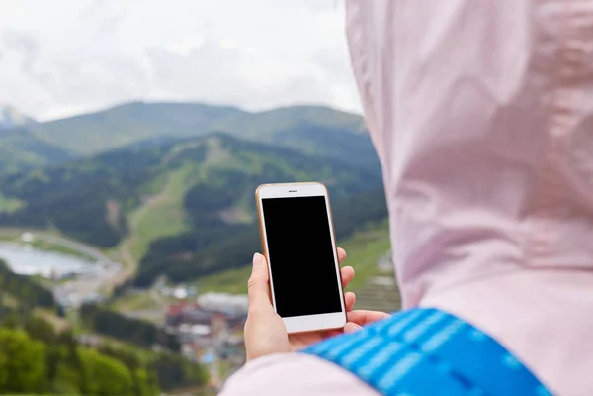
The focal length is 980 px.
The smartphone located at 300,254 width? Give it in millimetres. Answer in a sentence.

Edge to edge, the smartphone located at 300,254 spans 68 millimetres.

Length of the smartphone located at 300,254 (longest side)? Give it in millimetres. Answer in a sentence.

The true length of the smartphone located at 300,254, not its pixel size, is 150 millimetres.

How far does the camera sit from the smartphone located at 300,254? Give it in millimetres. Answer in a sentence.

Seen from the camera, the smartphone located at 300,254 lies at a depth of 999 millimetres.

